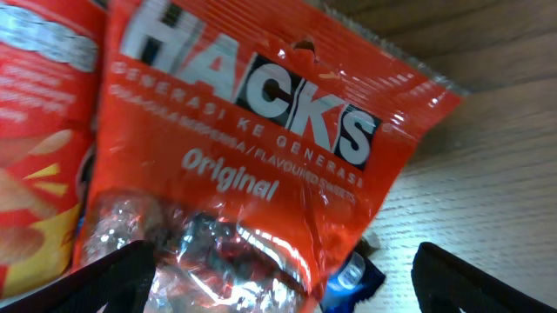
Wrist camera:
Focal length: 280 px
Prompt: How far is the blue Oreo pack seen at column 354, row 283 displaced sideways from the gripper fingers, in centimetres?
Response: Estimate: 3.3 centimetres right.

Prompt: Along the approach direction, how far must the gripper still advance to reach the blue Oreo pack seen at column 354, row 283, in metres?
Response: Roughly 0.014 metres.

